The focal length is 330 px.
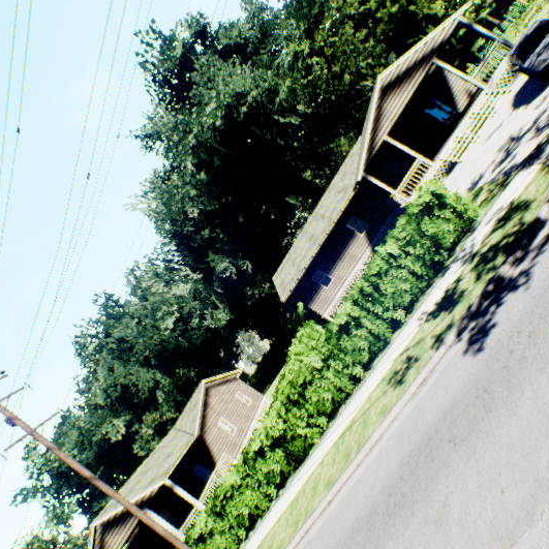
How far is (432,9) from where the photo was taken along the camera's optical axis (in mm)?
37966

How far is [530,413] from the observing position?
15.6ft

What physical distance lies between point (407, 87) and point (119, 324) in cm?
6023

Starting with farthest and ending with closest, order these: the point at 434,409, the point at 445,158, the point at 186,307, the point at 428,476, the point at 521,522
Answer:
the point at 186,307, the point at 445,158, the point at 434,409, the point at 428,476, the point at 521,522

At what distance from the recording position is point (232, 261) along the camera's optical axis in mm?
40556

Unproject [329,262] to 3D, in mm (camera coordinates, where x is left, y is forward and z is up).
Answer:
(-4421, 26911, 992)

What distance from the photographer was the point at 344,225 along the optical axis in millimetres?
26442

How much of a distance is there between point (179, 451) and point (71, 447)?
62.9 m

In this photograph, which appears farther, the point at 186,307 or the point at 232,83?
the point at 186,307

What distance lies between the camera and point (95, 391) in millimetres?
66245

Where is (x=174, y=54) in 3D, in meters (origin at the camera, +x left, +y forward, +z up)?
(13.34, 44.06, 29.18)

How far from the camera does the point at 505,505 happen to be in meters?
4.27

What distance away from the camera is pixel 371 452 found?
8377 mm

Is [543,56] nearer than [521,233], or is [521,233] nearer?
[521,233]

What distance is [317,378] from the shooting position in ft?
41.1

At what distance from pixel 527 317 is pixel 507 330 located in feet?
1.49

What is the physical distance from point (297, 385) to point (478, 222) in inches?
332

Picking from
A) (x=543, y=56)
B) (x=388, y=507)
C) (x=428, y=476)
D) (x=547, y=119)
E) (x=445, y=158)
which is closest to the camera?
(x=428, y=476)

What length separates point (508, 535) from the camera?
4.00 meters

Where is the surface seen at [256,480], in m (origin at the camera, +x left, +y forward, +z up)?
(0.72, 13.30, -8.34)

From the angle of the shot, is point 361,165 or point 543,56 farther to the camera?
point 361,165

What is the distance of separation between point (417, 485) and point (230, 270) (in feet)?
113

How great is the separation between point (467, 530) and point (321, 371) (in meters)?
7.96
